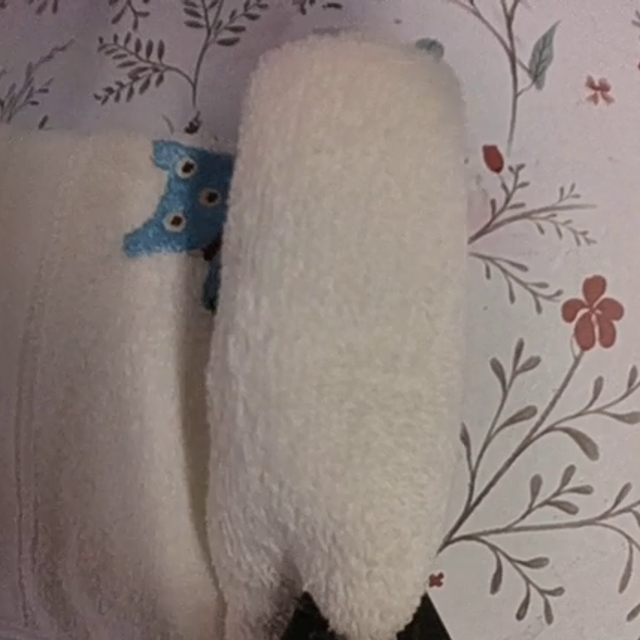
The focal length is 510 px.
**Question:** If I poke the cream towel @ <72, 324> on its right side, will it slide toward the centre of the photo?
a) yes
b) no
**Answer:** b) no

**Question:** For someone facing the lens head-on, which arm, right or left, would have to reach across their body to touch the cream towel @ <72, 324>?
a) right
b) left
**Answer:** b) left

